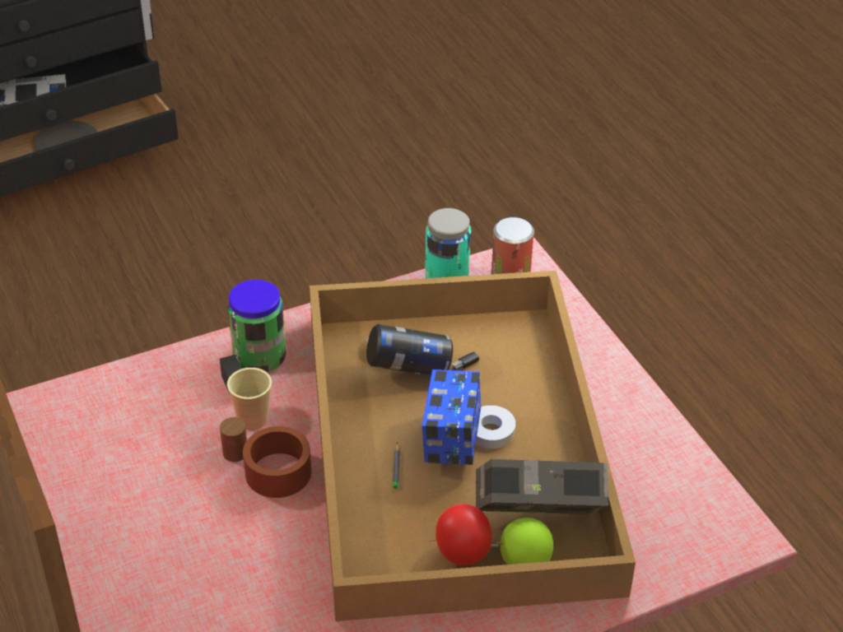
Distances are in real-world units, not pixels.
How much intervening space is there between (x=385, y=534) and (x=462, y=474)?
158 mm

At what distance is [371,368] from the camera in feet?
7.645

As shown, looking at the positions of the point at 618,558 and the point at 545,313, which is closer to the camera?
the point at 618,558

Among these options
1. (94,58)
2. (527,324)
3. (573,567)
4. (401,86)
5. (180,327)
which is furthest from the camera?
(401,86)

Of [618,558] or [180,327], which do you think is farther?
[180,327]

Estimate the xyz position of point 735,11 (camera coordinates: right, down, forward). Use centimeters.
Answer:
(100.2, -97.1, 472.3)

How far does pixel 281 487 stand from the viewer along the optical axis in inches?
83.42

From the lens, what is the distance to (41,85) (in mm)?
3936

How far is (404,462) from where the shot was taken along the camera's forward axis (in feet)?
7.163

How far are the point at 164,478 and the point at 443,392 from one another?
1.396ft

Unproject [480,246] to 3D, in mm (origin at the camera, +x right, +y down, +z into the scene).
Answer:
(152, -180, 3832)

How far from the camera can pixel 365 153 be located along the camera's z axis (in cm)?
413.0

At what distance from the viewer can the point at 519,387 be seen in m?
2.303

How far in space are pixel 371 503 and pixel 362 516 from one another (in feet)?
0.090

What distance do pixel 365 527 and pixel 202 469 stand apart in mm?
267

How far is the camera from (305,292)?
369.0cm

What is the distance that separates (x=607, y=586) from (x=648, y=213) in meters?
2.087

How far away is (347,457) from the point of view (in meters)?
2.188

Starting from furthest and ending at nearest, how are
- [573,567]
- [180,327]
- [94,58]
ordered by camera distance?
[94,58]
[180,327]
[573,567]

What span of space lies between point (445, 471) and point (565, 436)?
0.640 feet

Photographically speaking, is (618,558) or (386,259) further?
(386,259)

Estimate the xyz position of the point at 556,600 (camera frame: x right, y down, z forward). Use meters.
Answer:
(0.181, 0.383, 1.995)

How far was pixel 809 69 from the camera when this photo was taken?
4477 mm
